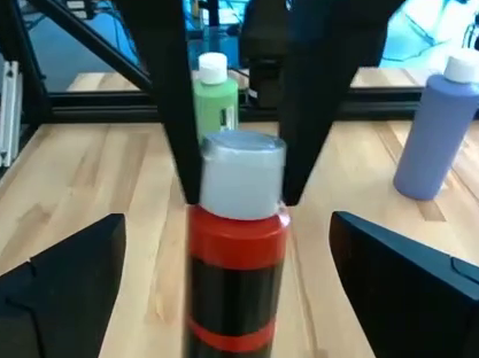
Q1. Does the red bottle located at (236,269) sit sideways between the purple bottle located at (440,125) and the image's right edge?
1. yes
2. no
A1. 2

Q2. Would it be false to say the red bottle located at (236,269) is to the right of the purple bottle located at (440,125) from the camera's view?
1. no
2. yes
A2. 2

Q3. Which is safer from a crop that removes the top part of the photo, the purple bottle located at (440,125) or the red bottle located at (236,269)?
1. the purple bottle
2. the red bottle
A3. 2

